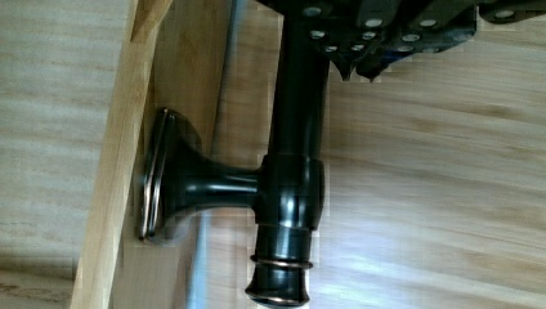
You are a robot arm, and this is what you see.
Q: Judge whether the surface at <30, 95> lies more than 60 cm away from the camera. Answer yes or no.
A: no
Q: How far back from the lens is the surface at <423, 188> (cm)? A rough figure will do.
A: about 21 cm
Q: camera to the surface at <354, 162> distance pls
Answer in cm. A rough figure will do.
A: about 22 cm
Q: Given 10 cm, is the surface at <479, 269> nearer the camera than that? Answer yes or no.
A: no
Q: Distance between the surface at <479, 269> and the surface at <30, 95> please
Answer in cm. A rough figure will do.
A: about 27 cm
Q: Find the depth of the surface at <202, 240>. Answer in cm. A rough figure will do.
A: about 22 cm
Q: I'm wondering how far the surface at <67, 84> is from the surface at <423, 188>. Answer in cm. A rough figure will do.
A: about 21 cm
Q: Camera distance of the surface at <222, 124> (cm)? A rough figure will do.
A: about 23 cm
